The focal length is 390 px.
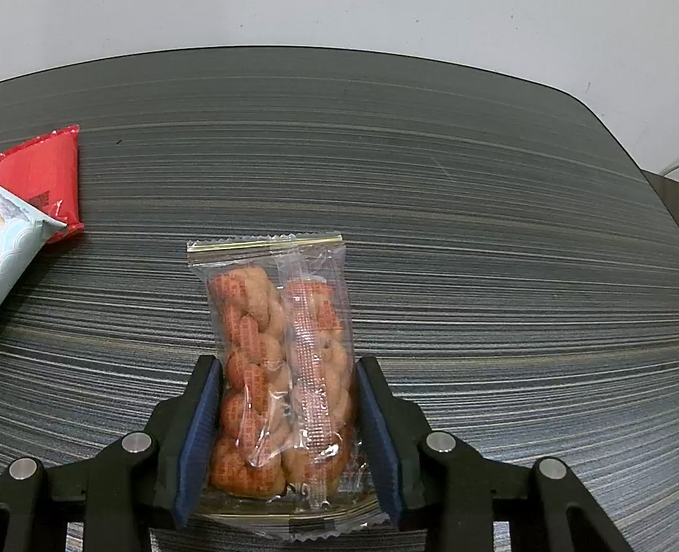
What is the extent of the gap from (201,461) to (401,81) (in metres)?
0.299

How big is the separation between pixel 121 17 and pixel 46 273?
0.295 m

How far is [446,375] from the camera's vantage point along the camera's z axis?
13.7cm

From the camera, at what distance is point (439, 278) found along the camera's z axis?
0.539 ft

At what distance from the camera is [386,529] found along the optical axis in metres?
0.102

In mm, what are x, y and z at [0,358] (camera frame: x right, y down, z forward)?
(-136, 35, 112)

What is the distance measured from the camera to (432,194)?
0.652 ft

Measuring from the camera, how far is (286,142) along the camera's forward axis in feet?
0.703

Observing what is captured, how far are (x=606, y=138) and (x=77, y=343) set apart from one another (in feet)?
1.414

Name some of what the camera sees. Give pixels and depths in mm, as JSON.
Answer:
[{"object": "dark striped table", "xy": [477, 220], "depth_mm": 191}]

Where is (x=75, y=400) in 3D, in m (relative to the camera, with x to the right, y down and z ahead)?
(-0.092, 0.046, 0.111)

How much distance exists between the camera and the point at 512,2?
0.286m

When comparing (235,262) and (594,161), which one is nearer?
(235,262)

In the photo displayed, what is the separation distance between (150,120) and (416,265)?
192mm

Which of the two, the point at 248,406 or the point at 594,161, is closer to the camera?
the point at 248,406

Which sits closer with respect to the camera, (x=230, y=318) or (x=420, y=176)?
(x=230, y=318)

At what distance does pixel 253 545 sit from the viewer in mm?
95

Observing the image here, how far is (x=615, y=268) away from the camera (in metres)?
0.186
